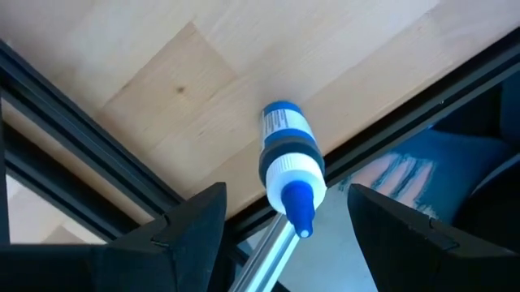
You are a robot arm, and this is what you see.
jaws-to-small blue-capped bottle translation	0.1 in to the right / 0.3 in up / 0.4 in forward
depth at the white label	6.3 in
